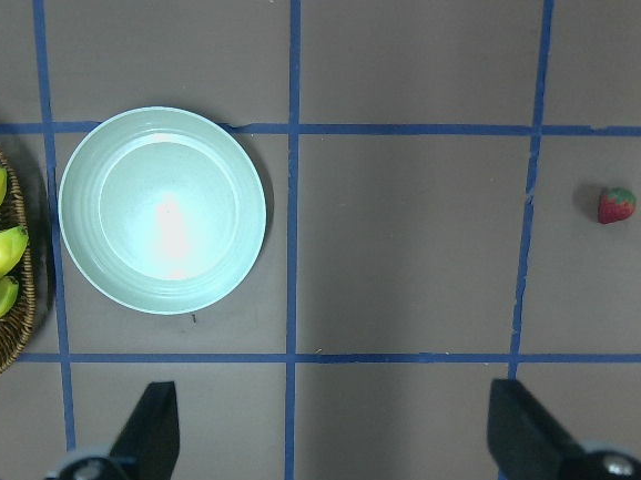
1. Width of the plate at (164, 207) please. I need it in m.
0.194m.
